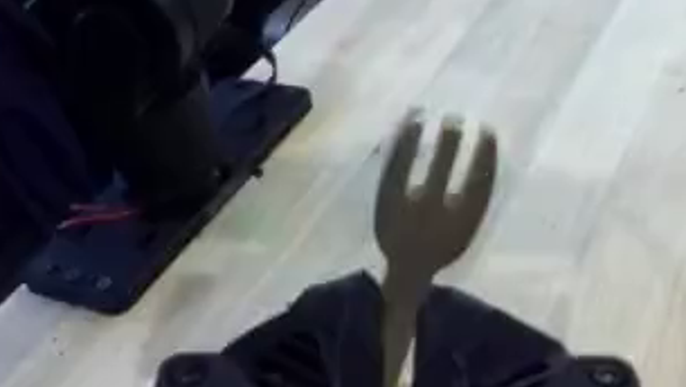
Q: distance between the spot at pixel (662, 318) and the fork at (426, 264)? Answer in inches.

7.8

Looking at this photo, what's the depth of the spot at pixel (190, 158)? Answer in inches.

17.3

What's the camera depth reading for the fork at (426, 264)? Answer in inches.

7.5

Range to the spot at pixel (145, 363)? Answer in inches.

14.9

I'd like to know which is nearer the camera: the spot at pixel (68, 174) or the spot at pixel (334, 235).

spot at pixel (334, 235)

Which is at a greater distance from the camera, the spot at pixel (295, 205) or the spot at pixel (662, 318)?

spot at pixel (295, 205)

